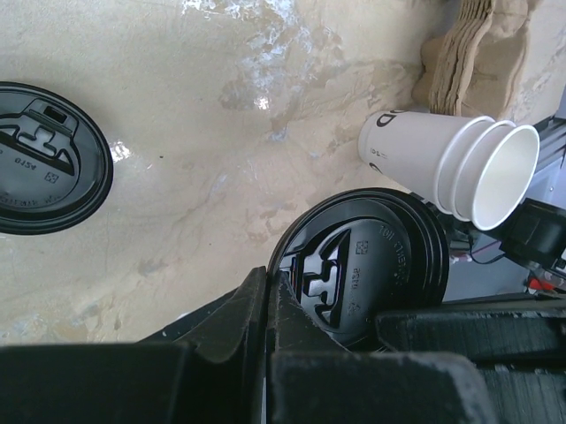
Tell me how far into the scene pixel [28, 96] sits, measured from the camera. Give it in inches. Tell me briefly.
Along the camera's viewing axis, pixel [28, 96] is 7.7 inches out.
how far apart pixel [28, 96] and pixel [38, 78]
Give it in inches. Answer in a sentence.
Measured point to point, pixel [28, 96] and pixel [38, 78] are 0.7 inches apart.
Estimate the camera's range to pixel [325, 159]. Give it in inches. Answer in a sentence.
The distance between the camera and pixel [325, 159] comes out to 13.9 inches.
